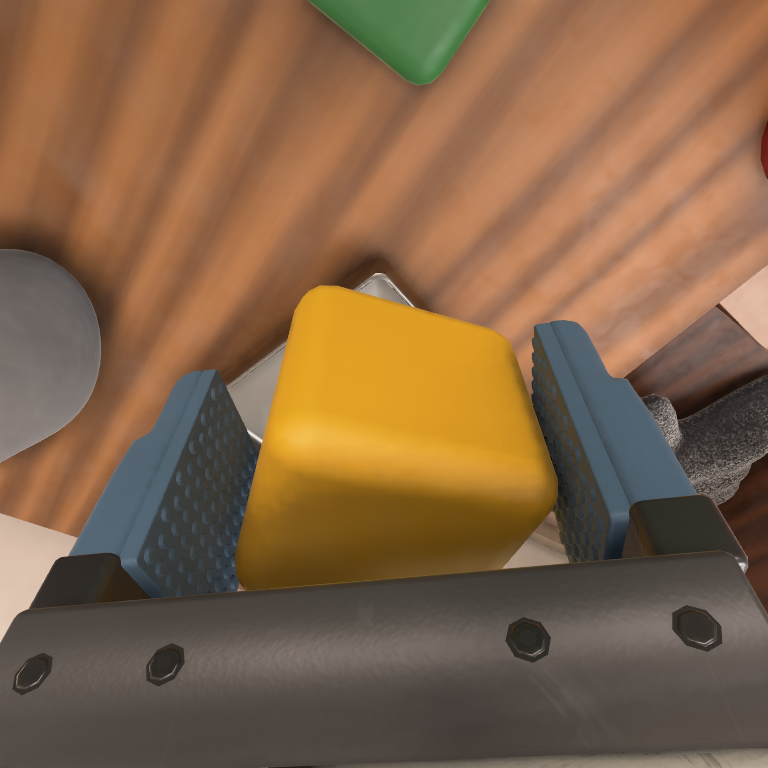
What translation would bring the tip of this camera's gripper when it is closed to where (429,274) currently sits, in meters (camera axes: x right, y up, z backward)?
(0.034, 0.088, -0.256)

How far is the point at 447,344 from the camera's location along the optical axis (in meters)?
0.111

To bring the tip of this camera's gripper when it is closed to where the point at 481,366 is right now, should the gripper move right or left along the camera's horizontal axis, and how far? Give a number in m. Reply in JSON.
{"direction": "right", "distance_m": 0.021}

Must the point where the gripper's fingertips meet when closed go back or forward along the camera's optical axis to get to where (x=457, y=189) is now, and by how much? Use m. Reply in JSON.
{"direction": "forward", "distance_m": 0.216}

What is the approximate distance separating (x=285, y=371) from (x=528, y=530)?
0.174ft

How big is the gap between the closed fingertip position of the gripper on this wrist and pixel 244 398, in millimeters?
353

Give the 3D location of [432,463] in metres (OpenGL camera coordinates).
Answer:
(0.008, -0.013, -0.085)

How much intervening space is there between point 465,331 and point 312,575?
6.2cm

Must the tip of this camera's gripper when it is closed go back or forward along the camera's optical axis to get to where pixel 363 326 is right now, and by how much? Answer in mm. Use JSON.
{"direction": "back", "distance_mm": 25}

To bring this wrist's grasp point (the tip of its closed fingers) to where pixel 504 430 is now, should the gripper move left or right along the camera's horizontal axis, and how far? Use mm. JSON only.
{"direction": "right", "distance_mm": 22}

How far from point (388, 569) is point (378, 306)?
0.055 metres

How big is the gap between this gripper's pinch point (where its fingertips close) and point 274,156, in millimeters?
263

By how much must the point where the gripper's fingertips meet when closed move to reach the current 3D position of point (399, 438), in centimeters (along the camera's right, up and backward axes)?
(0.3, -0.4, 4.6)

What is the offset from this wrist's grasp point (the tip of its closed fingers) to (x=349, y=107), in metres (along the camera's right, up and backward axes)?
(-0.021, 0.175, -0.184)

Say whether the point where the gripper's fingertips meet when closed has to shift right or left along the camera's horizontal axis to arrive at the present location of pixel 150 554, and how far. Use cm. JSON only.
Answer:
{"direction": "left", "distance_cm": 3.9}

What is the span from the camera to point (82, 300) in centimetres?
36.7

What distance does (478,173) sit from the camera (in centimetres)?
34.1

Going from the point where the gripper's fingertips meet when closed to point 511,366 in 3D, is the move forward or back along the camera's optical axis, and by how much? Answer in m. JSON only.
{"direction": "back", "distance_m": 0.017}

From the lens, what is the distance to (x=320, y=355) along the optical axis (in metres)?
0.095

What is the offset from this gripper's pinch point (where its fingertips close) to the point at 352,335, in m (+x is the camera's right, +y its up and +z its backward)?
(-0.006, 0.015, 0.029)
